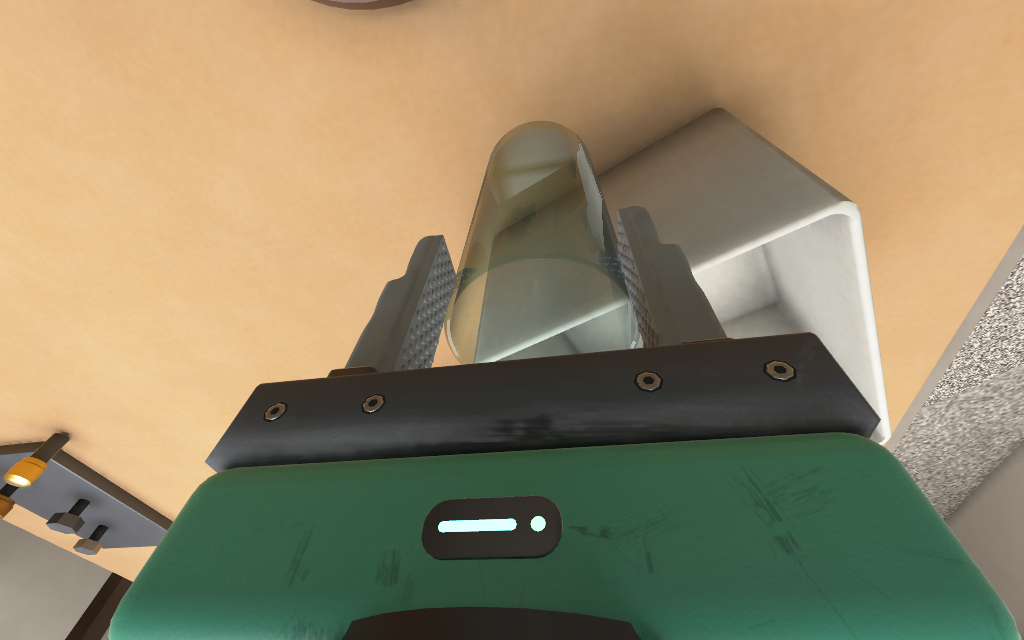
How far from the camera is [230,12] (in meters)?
0.270

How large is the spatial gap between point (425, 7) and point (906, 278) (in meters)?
0.455

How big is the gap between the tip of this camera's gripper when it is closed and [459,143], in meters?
0.192

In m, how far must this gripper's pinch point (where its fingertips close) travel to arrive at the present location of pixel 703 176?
0.138

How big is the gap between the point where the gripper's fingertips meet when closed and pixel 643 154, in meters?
0.188

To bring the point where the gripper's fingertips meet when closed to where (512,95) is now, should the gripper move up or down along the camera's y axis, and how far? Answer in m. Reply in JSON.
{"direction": "up", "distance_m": 0.129}

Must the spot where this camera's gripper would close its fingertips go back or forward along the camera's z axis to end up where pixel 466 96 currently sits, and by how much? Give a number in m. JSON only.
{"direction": "forward", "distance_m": 0.133}

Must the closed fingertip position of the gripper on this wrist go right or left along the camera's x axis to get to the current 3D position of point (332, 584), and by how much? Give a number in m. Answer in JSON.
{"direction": "left", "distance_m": 0.031}

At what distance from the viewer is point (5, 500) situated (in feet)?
2.065

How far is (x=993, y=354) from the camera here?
137.4 centimetres

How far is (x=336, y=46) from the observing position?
0.279 m

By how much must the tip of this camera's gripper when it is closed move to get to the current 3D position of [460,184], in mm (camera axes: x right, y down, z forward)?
(-49, -80, 175)

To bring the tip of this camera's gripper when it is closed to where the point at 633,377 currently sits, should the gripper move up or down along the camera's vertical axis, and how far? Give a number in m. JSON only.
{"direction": "down", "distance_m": 0.039}

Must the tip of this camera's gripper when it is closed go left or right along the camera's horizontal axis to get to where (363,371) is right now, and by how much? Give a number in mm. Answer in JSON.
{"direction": "left", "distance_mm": 44}

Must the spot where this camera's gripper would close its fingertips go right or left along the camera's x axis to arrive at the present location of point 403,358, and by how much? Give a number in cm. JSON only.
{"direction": "left", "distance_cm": 3.7}

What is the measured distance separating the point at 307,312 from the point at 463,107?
26.4cm

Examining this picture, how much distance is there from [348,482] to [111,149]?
42.6 cm

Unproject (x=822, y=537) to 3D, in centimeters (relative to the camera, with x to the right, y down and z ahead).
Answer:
(3.6, 2.5, 4.8)

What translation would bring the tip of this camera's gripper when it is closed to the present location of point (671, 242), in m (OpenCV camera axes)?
(0.075, -0.011, 0.052)

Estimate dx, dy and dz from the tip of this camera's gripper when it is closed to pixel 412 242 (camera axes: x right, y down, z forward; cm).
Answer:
(-9.7, -4.0, 21.1)
